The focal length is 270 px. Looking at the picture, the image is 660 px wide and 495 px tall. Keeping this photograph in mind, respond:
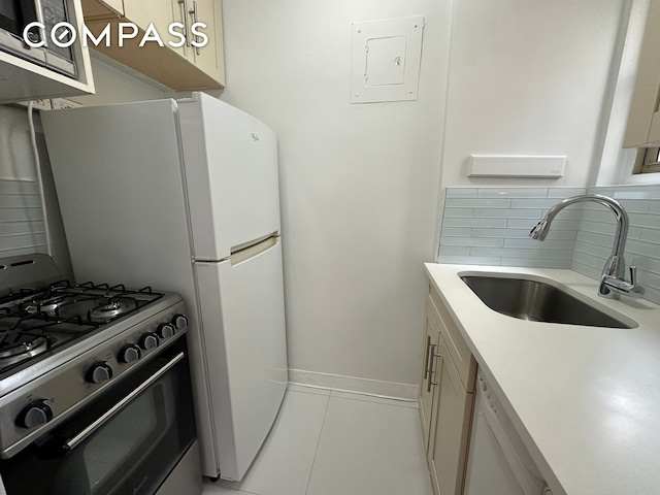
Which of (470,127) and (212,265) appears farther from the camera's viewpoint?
(470,127)

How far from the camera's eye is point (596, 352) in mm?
644

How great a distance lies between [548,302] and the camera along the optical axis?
4.09ft

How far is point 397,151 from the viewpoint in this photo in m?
1.47

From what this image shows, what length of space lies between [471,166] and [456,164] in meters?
0.07

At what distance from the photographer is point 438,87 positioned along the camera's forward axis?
1383 millimetres

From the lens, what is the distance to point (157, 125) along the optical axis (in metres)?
0.90

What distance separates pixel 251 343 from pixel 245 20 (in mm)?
1720

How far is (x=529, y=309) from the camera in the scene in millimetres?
1287

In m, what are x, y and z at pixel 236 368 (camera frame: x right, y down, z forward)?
(-0.38, 0.50, 1.10)

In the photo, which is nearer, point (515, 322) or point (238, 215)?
point (515, 322)

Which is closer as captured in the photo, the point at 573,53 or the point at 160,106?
the point at 160,106

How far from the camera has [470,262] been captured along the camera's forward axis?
1446mm

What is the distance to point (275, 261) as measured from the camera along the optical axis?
1486mm

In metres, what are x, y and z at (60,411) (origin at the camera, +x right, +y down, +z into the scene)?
(-0.58, 0.35, 0.57)

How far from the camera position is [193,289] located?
3.24 ft

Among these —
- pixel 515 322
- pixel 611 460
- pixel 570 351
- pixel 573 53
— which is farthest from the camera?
pixel 573 53

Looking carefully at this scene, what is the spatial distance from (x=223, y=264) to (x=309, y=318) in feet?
2.96

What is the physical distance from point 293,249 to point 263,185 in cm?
51

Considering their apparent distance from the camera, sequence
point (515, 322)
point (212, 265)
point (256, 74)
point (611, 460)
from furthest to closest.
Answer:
point (256, 74) > point (212, 265) > point (515, 322) > point (611, 460)

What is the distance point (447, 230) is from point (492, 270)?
0.97 feet

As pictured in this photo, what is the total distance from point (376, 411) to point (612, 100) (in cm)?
198

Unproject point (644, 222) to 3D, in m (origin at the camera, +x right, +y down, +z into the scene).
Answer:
(1.17, -0.09, 0.99)
